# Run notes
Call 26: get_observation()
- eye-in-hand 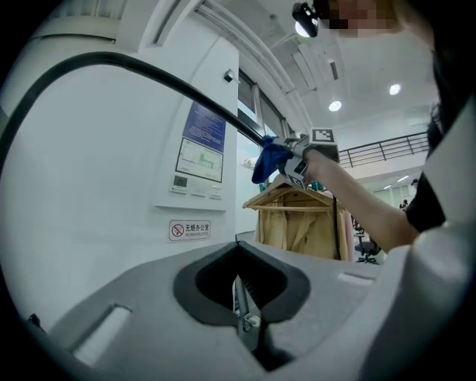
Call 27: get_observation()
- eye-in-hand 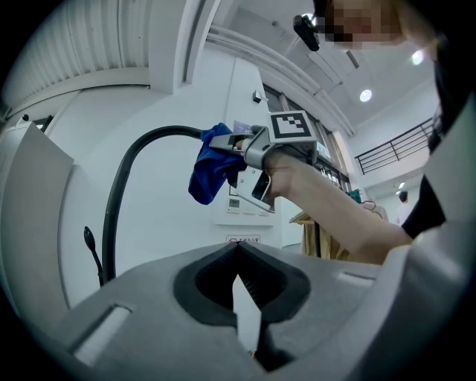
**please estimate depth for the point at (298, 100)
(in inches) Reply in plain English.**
The camera sees the point at (298, 100) at a depth of 97.8 inches.

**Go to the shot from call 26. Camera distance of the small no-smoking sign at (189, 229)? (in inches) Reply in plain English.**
The small no-smoking sign at (189, 229) has a depth from the camera of 22.4 inches.

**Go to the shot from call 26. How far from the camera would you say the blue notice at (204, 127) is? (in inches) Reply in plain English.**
The blue notice at (204, 127) lies at roughly 26.5 inches from the camera.

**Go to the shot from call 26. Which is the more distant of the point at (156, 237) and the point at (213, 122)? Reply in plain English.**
Measured from the camera, the farther of the point at (156, 237) and the point at (213, 122) is the point at (213, 122).

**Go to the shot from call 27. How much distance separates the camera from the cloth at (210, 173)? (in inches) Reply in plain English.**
Measured from the camera, the cloth at (210, 173) is 8.2 inches away.

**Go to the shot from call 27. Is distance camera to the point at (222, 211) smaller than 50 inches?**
yes

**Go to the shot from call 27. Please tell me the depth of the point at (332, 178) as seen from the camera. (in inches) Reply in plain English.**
The distance from the camera to the point at (332, 178) is 85.4 inches.

